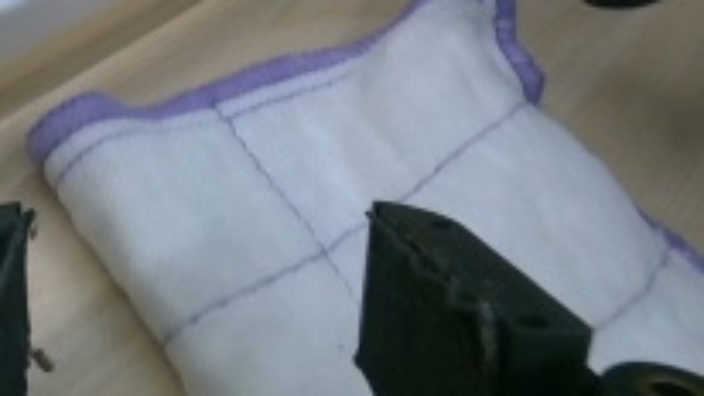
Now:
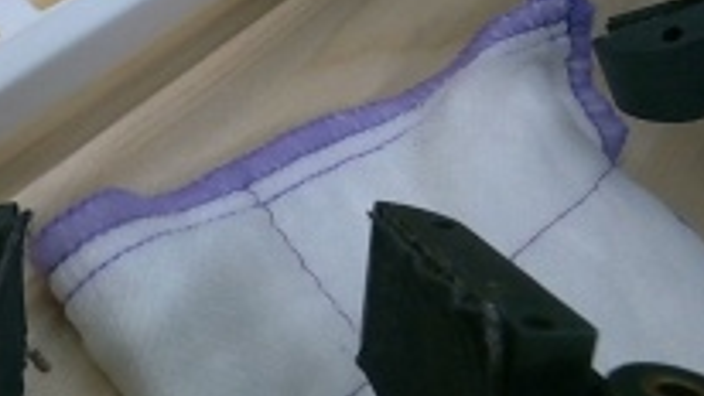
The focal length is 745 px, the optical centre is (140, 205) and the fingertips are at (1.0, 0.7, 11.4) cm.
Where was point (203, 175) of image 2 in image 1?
[176, 95]
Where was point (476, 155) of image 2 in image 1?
[409, 85]
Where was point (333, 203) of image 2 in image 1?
[287, 122]
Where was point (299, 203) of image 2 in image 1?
[257, 120]
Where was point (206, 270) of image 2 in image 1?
[177, 161]
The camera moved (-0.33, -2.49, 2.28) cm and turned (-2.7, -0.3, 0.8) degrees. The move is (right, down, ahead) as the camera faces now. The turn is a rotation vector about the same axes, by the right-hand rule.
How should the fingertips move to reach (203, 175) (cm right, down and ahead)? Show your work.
Match in image 1: (176, 95)
Lens distortion: small
Without the rotation = (176, 95) rotated by (2.7, 0.3, -0.8) degrees = (178, 58)
Parallax in y = 58 - 175 = -117 px
Pixels from centre = 58 - 205 = -147 px
Depth = (focal length · move down - pixels from centre · move ahead) / parallax = (745 · (-2.49) - (-147) · 2.28) / (-117) = (-1855.05 - (-335.16)) / (-117) = -1519.89 / (-117) = 13.0 cm
Right of the camera = (x - centre x) · depth / focal length = (203 - 140) · 13.0 / 745 = 1.1 cm
Down from the camera = (y - centre y) · depth / focal length = (175 - 205) · 13.0 / 745 = -0.5 cm
From the fingertips = (right, down, depth) - fingertips = (1.1, -0.5, 13.0) - (1.0, 0.7, 11.4) = (0.1, -1.2, 1.6) cm
Between the fingers? no
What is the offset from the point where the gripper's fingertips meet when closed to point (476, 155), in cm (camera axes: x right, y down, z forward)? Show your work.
Match in image 1: (409, 85)
Lens distortion: small
Without the rotation = (409, 85) rotated by (2.7, 0.3, -0.8) degrees = (414, 45)
Parallax in y = 45 - 155 = -110 px
Pixels from centre = 45 - 205 = -160 px
Depth = (focal length · move down - pixels from centre · move ahead) / parallax = (745 · (-2.49) - (-160) · 2.28) / (-110) = (-1855.05 - (-364.8)) / (-110) = -1490.25 / (-110) = 13.5 cm
Right of the camera = (x - centre x) · depth / focal length = (476 - 140) · 13.5 / 745 = 6.1 cm
Down from the camera = (y - centre y) · depth / focal length = (155 - 205) · 13.5 / 745 = -0.9 cm
From the fingertips = (right, down, depth) - fingertips = (6.1, -0.9, 13.5) - (1.0, 0.7, 11.4) = (5.1, -1.6, 2.1) cm
Between the fingers? no
